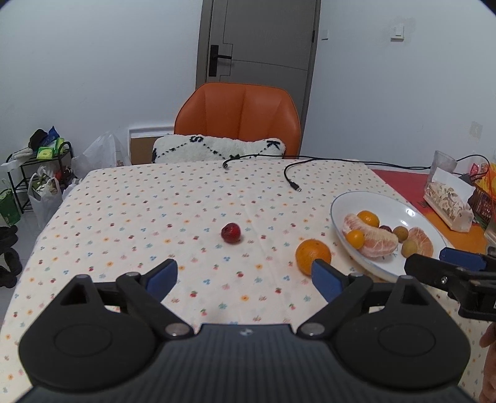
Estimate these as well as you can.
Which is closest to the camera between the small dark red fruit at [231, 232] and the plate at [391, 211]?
The small dark red fruit.
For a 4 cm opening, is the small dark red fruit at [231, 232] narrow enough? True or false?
True.
